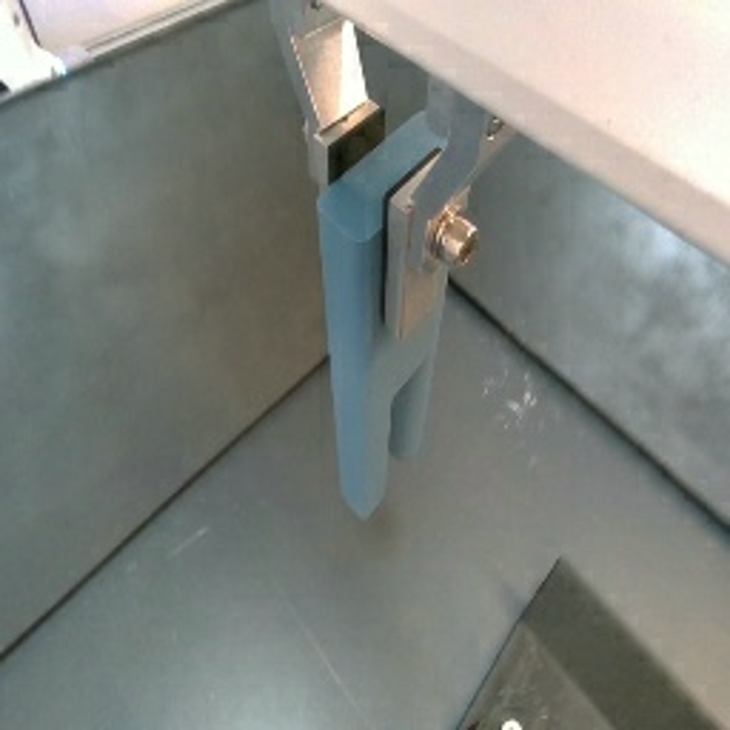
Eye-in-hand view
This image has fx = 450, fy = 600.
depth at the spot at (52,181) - 27.0 centimeters
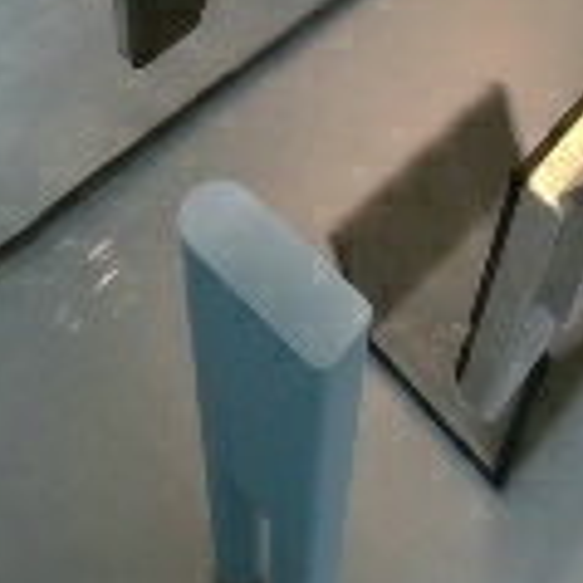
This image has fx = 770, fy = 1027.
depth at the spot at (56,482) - 32.0 centimeters
